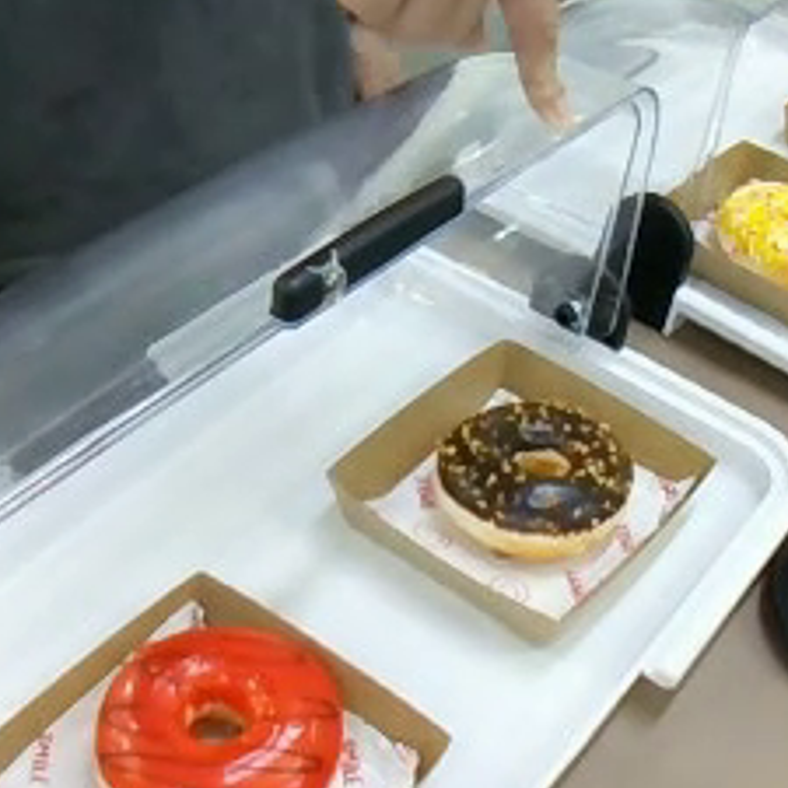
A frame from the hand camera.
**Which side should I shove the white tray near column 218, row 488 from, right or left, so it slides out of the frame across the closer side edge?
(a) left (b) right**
b

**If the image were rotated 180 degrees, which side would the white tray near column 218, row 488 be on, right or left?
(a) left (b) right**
b

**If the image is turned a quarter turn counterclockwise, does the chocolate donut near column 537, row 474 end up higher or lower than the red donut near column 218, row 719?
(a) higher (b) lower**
a

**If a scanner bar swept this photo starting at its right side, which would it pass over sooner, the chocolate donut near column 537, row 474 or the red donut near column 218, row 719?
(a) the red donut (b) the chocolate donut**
b

